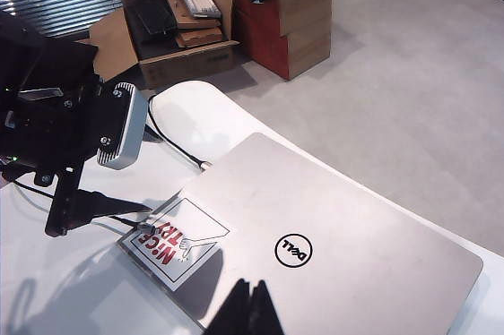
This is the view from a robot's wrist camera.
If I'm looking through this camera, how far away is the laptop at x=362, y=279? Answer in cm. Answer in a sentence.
The range from the camera to the laptop at x=362, y=279 is 41.0cm.
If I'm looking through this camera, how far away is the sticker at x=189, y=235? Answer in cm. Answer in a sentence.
The range from the camera to the sticker at x=189, y=235 is 45.4cm.
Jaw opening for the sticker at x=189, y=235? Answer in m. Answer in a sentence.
The span of the sticker at x=189, y=235 from edge to edge is 0.083m.
